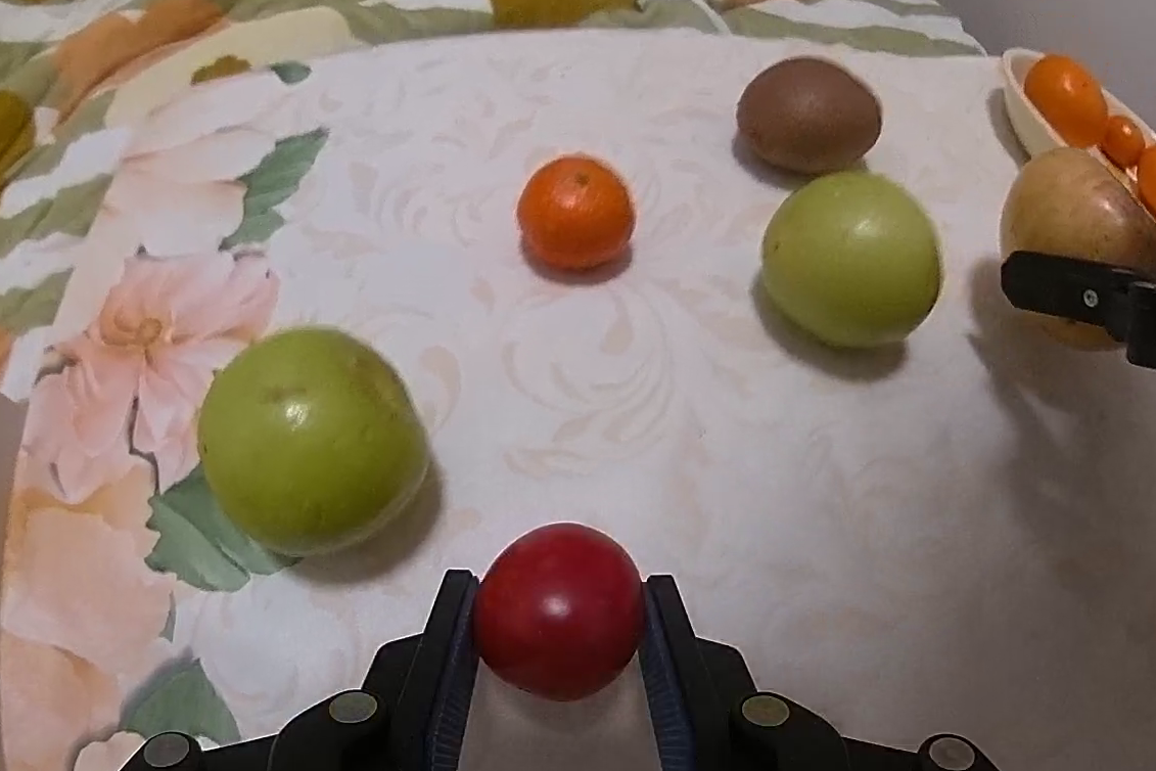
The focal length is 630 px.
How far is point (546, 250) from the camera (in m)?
0.181
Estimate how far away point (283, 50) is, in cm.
51.8
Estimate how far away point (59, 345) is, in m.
0.169
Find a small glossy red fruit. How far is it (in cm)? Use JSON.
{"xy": [559, 608], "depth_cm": 10.7}
